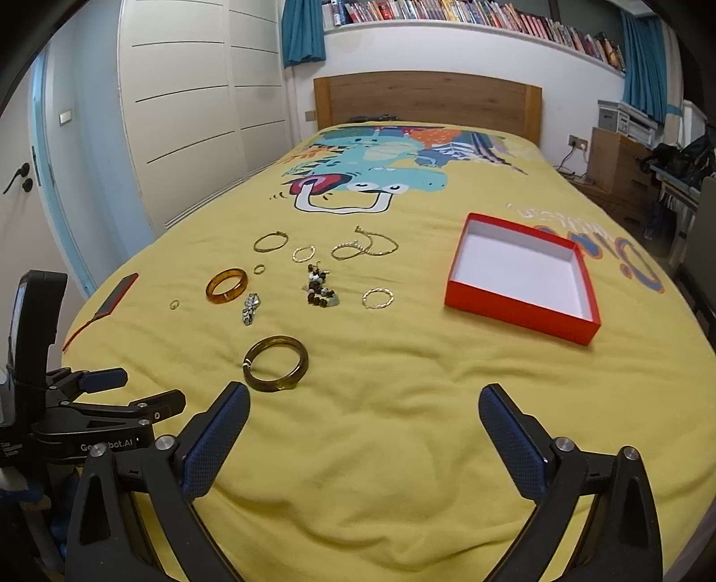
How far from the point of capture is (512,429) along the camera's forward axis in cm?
7.3

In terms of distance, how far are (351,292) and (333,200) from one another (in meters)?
0.35

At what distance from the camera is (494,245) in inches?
16.55

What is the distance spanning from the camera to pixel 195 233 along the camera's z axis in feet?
2.03

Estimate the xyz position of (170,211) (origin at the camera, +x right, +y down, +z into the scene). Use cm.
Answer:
(-86.6, -42.2, 95.9)

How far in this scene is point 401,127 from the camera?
132.1cm

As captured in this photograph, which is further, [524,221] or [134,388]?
[524,221]

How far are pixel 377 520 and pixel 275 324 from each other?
0.837 feet

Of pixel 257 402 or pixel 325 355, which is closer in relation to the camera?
pixel 257 402

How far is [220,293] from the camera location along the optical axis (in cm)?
39.1

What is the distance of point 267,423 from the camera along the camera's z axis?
23.5 centimetres

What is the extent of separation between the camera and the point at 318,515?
0.537ft

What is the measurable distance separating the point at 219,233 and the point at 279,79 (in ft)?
5.77

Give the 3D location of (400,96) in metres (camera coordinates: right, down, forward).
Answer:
(0.237, -1.388, 1.435)

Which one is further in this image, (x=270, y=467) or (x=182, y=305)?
(x=182, y=305)

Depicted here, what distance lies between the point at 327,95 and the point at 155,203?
4.554ft

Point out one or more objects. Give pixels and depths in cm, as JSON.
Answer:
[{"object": "red box", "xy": [523, 286], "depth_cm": 34.3}, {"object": "yellow bedspread", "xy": [402, 447], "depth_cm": 20.7}]

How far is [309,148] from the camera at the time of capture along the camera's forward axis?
4.191 feet
